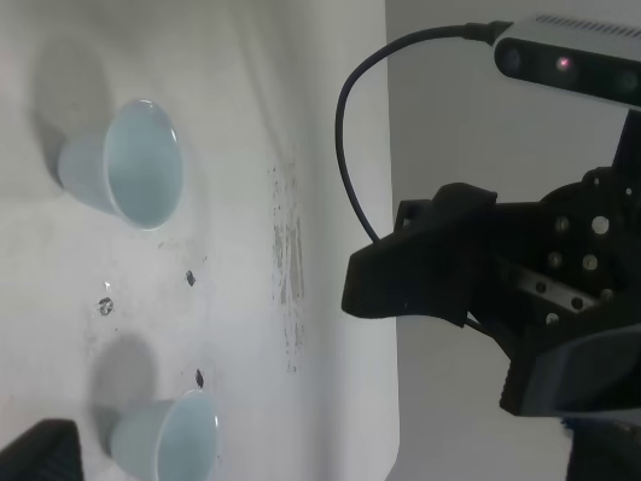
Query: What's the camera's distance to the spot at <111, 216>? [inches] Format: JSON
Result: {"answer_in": 14.9}
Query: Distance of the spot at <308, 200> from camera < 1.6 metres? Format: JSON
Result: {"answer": true}
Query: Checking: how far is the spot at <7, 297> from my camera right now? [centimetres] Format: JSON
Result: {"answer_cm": 31.3}
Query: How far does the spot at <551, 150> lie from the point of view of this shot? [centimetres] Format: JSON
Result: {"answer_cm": 86.8}
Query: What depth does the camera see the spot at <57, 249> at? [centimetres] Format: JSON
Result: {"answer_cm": 34.0}
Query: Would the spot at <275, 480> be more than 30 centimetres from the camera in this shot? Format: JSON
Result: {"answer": true}
